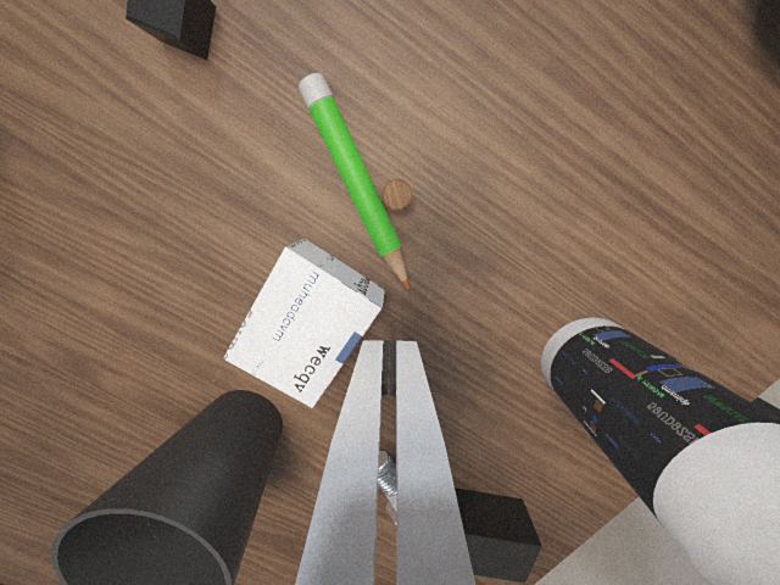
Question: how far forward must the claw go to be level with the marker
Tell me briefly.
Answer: Approx. 11.1 centimeters.

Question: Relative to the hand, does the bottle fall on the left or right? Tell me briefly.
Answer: That's right.

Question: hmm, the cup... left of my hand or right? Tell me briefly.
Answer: Left, judging by the image.

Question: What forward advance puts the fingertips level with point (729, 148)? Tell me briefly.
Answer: About 12.9 centimeters.

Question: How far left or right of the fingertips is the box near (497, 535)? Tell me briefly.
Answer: About 8.4 centimeters right, I think.

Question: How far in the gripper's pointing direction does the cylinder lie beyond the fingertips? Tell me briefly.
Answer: Roughly 10.1 centimeters.

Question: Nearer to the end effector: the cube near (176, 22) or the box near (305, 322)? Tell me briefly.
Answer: The box.

